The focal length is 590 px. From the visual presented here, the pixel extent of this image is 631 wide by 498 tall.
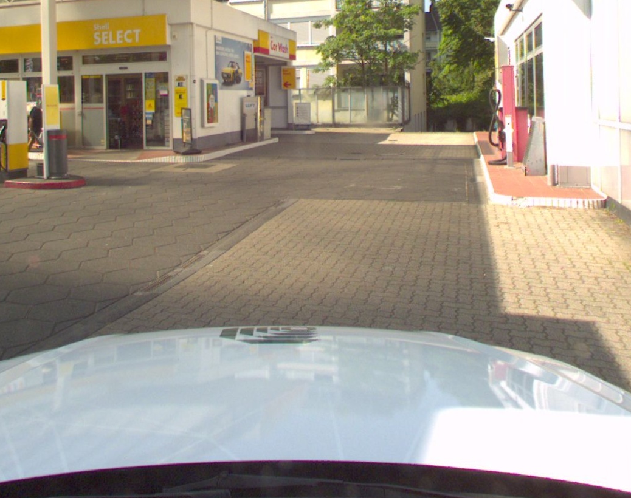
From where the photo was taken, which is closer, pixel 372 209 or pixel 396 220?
pixel 396 220

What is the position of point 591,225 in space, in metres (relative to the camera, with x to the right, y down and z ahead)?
(3.18, -0.33, 7.36)

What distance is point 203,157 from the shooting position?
1446cm

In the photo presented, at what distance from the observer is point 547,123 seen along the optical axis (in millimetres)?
9275

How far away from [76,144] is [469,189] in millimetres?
11468

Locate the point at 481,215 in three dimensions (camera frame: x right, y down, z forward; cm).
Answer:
(208, -46, 787)

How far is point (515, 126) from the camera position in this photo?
1258 centimetres

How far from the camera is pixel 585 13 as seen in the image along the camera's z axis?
8.66m

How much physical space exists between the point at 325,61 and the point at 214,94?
13.9m

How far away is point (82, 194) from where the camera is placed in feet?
31.1

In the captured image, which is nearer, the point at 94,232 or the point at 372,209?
the point at 94,232

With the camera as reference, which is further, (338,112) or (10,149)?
(338,112)

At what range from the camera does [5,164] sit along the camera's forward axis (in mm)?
10641

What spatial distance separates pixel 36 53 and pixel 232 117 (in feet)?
20.2

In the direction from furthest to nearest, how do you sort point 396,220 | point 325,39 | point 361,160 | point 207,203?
point 325,39, point 361,160, point 207,203, point 396,220

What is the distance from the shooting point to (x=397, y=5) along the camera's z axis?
2777 cm

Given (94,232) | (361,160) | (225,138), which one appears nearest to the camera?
(94,232)

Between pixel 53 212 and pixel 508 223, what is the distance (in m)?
6.01

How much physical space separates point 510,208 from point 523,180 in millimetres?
1966

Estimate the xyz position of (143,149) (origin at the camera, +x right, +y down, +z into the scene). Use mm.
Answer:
(-4772, -2637, 15703)

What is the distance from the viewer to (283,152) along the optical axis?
16646 mm

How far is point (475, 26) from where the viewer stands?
127 feet

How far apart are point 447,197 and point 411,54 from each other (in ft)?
74.0
